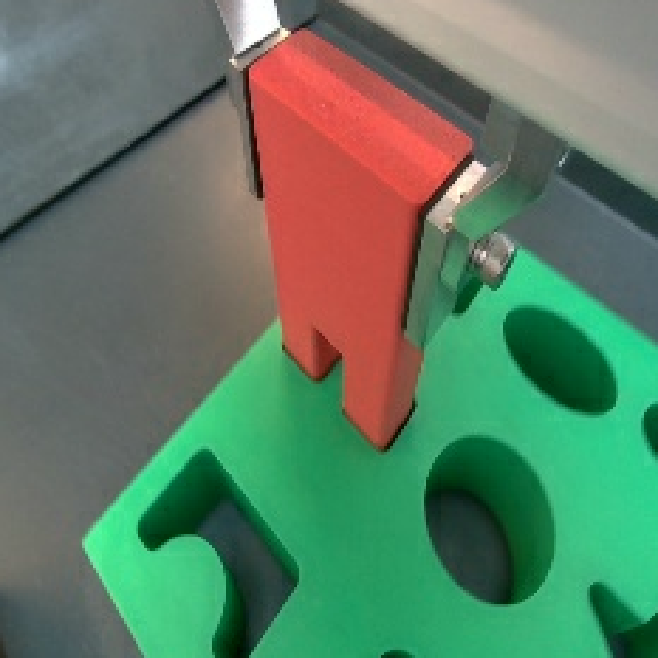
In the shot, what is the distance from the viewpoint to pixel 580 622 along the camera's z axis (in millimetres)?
168

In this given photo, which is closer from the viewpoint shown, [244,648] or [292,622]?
[292,622]

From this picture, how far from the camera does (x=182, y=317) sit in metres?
0.293

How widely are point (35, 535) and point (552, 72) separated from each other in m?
0.276

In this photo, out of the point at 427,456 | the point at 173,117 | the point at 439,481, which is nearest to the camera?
the point at 427,456

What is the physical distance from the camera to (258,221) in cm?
33.1

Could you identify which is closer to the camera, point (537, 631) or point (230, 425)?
point (537, 631)

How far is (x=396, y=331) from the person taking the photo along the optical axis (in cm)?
13.6

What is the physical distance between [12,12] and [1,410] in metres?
0.226

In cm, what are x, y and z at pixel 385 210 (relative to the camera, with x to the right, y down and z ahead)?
(1.4, -2.2, 11.1)

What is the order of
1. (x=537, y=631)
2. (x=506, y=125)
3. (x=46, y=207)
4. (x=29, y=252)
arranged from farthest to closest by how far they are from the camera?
(x=46, y=207), (x=29, y=252), (x=537, y=631), (x=506, y=125)

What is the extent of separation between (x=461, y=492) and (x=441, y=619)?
79mm

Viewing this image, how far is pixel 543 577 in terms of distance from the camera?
17.8cm

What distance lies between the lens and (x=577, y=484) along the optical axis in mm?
192

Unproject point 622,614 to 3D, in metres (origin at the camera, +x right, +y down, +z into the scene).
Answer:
(0.116, 0.084, 0.174)

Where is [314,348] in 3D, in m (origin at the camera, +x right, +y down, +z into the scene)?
(-0.006, 0.007, 0.195)

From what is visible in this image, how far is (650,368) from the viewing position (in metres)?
0.218

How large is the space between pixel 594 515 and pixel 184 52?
399 millimetres

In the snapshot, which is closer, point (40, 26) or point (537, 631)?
point (537, 631)

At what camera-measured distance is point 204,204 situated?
0.339 metres

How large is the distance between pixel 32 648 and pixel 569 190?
0.406m

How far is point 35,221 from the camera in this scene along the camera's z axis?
0.333m

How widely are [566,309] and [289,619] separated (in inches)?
7.07
